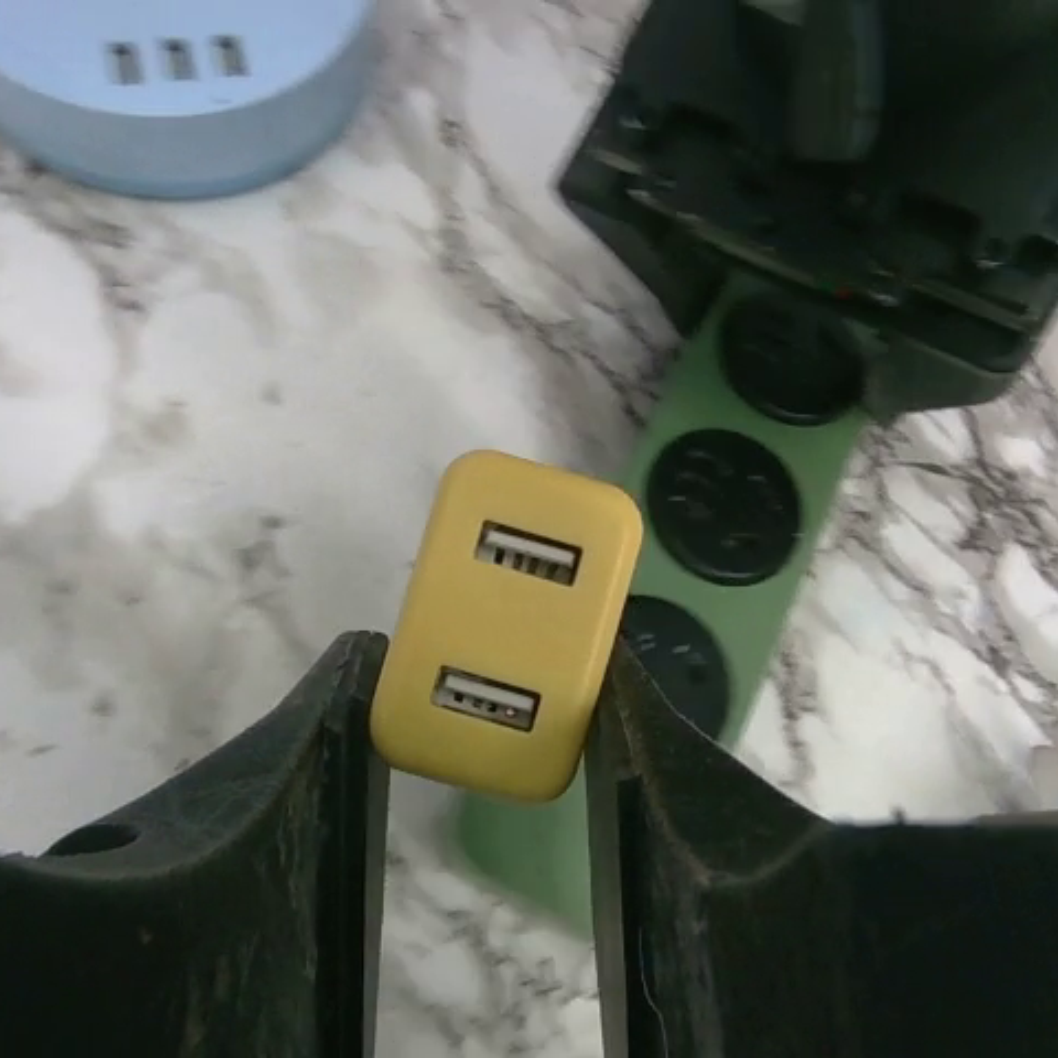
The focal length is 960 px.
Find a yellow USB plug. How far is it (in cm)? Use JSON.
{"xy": [501, 644], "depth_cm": 11.4}
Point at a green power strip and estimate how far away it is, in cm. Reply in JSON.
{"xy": [721, 501], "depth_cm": 21.0}
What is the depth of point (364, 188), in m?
0.26
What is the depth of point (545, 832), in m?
0.19
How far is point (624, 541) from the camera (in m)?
0.12
